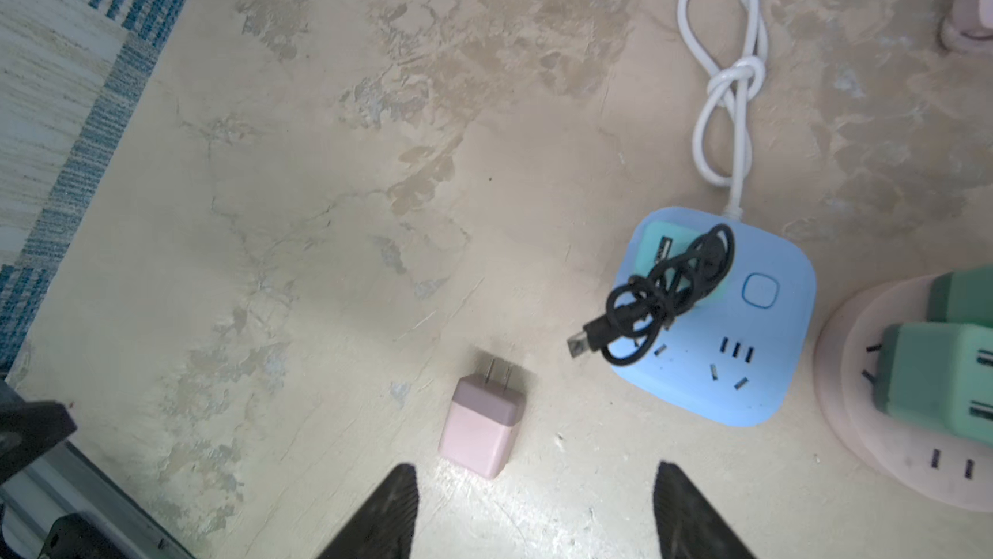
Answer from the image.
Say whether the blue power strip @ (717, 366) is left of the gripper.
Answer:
no
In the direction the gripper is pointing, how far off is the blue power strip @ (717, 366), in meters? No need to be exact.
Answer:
approximately 0.10 meters
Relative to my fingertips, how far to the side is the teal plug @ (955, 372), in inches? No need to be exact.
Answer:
6 inches to the right
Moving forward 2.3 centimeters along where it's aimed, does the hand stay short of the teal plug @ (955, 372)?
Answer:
yes
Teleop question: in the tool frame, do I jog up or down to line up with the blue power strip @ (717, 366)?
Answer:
down
